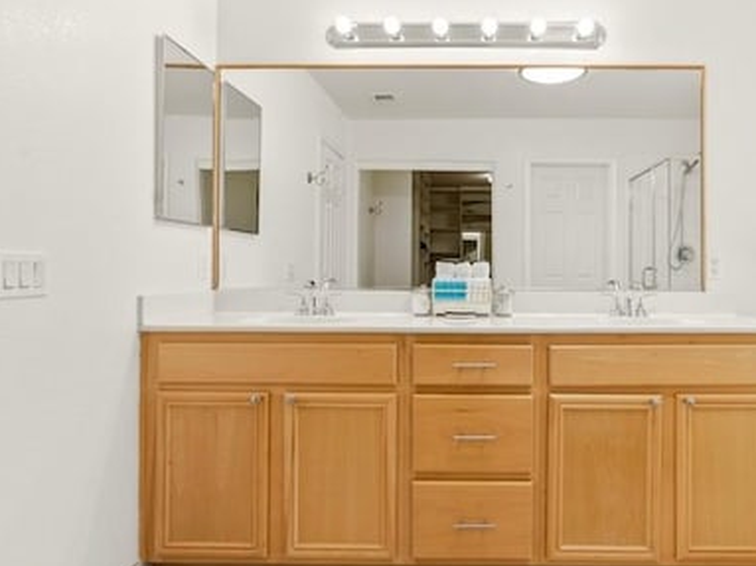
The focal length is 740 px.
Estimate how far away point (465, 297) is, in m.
2.734
